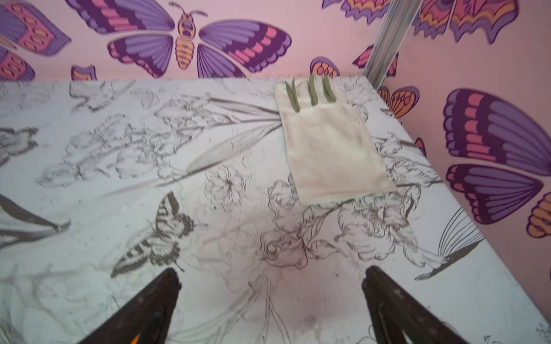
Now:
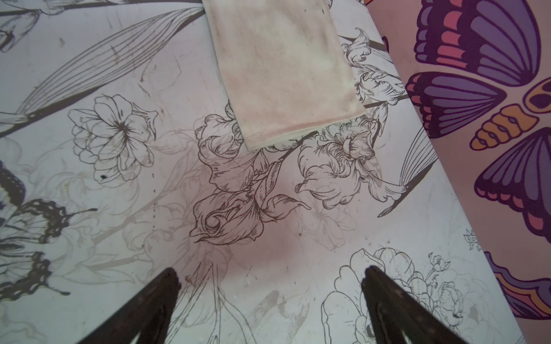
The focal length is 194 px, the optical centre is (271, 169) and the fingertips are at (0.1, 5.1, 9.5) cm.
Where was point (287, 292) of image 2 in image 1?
[323, 320]
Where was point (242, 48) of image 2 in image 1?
[302, 144]
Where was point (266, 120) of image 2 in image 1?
[314, 186]
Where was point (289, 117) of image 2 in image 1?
[332, 186]
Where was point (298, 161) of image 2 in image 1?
[338, 218]
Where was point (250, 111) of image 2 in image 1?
[304, 180]
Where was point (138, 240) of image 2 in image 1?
[225, 249]
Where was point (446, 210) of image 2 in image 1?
[505, 294]
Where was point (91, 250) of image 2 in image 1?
[200, 248]
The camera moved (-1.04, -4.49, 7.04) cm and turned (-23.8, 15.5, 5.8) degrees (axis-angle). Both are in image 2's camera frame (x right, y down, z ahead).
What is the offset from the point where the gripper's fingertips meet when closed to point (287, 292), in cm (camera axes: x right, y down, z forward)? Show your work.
Match in image 1: (323, 320)
Lens distortion: small
Without the rotation = (323, 320) rotated by (23.8, -15.5, -5.8) degrees = (273, 213)
Disparity in y = 213 - 292 = -79 px
Pixels from centre = 213 - 169 = 44 px
Depth = (focal length * move down - pixels from centre * move ahead) / disparity = (194 * (-4.49) - 44 * 7.04) / (-79) = (-871.06 - 309.76) / (-79) = -1180.82 / (-79) = 14.9 cm
Right of the camera ~ 1.2 cm
Down from the camera ~ 8.8 cm
Offset = (right, down, depth) - fingertips = (1.2, 8.8, 14.9) - (0.1, 5.1, 9.5) = (1.1, 3.7, 5.4) cm
If I closed now, would that point be between the fingertips? no
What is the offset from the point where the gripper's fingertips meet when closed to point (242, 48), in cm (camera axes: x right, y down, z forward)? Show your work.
Match in image 1: (302, 144)
Lens distortion: small
Without the rotation = (302, 144) rotated by (23.8, -15.5, -5.8) degrees = (241, 51)
Disparity in y = 51 - 48 = 3 px, too small to triangulate
Depth by eye ~ 18.9 cm
Right of the camera ~ -2.9 cm
Down from the camera ~ -11.0 cm
Offset = (right, down, depth) - fingertips = (-2.9, -11.0, 18.9) - (0.1, 5.1, 9.5) = (-3.0, -16.1, 9.4) cm
If I closed now, would that point be between the fingertips? no
